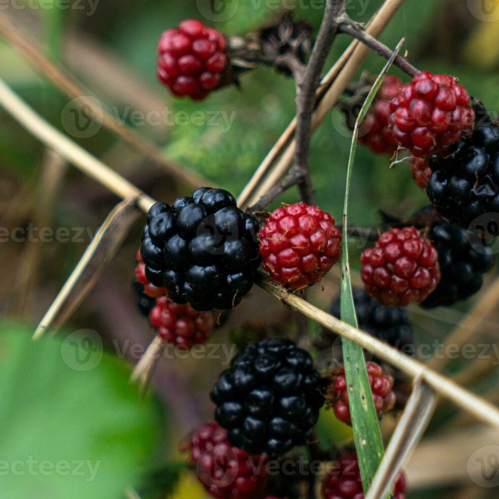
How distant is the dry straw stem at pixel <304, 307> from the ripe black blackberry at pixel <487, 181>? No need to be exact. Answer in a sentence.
The distance from the ripe black blackberry at pixel <487, 181> to the dry straw stem at pixel <304, 307> is 4 centimeters.

